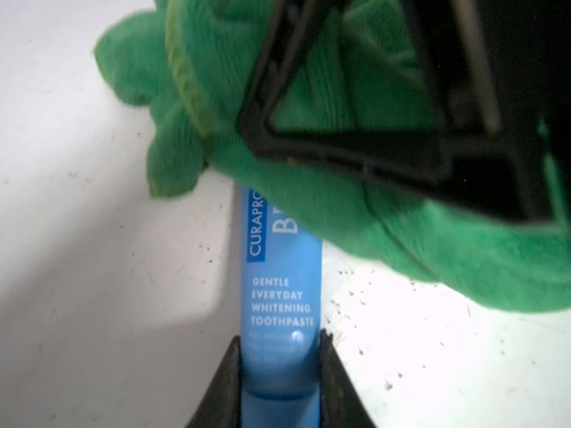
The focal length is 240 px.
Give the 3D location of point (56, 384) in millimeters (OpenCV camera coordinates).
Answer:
(-97, 68, 98)

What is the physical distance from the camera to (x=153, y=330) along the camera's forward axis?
0.102 metres

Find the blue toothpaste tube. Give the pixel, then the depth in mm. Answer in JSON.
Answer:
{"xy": [279, 289], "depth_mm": 89}

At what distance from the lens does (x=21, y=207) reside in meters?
0.105

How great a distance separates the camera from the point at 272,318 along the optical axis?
0.286ft

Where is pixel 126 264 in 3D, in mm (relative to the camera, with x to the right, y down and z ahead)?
(-71, 21, 105)

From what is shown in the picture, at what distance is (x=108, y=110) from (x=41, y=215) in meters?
0.055

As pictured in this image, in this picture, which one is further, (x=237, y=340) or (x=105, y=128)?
(x=105, y=128)

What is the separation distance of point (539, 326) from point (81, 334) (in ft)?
0.651

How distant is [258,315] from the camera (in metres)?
0.088

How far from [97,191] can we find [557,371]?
214 mm

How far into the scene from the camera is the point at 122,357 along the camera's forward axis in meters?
0.101

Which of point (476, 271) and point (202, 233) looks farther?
point (202, 233)

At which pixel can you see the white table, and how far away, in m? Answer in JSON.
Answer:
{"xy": [45, 259], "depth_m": 0.103}

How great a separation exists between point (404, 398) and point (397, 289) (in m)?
0.042

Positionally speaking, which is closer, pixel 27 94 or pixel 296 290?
pixel 296 290

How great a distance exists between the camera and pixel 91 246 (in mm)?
105

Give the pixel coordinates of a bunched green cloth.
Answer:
(361, 222)

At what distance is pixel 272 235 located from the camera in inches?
3.65

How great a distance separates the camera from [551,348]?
108 millimetres
